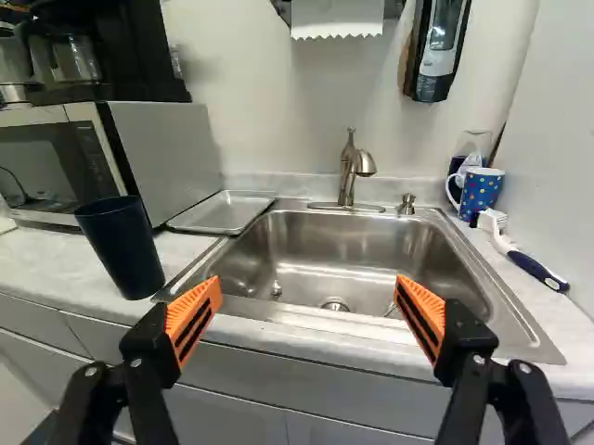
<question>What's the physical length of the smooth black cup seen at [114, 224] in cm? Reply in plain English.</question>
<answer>The span of the smooth black cup seen at [114, 224] along its longest direction is 18.0 cm.</answer>
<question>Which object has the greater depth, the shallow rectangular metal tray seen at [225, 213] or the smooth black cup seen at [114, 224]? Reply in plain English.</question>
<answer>Of the pair the shallow rectangular metal tray seen at [225, 213] and the smooth black cup seen at [114, 224], the one farther out is the shallow rectangular metal tray.</answer>
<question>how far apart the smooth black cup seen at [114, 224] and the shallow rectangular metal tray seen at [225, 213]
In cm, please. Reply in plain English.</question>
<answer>In the real scene, the smooth black cup seen at [114, 224] and the shallow rectangular metal tray seen at [225, 213] are separated by 40.5 cm, point to point.</answer>
